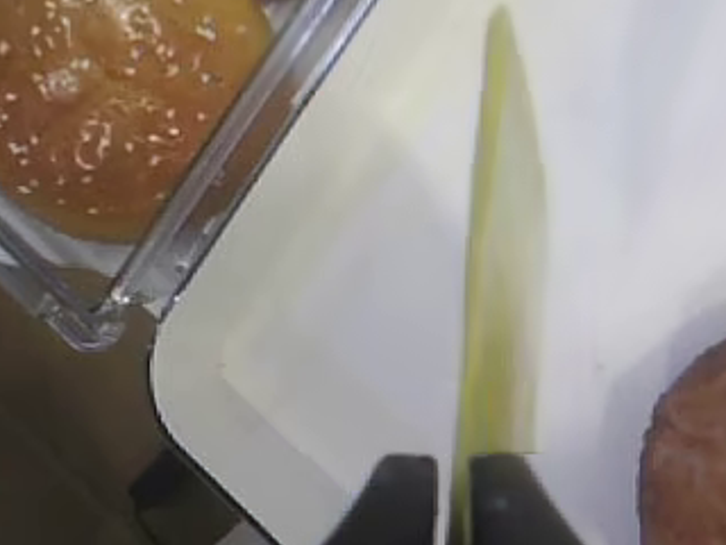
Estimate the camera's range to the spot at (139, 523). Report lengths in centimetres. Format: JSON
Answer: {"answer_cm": 132.4}
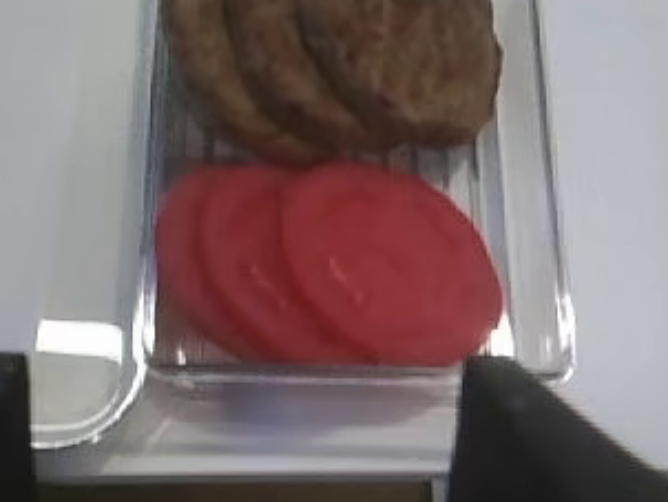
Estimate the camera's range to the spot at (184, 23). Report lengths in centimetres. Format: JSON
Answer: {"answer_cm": 35.5}
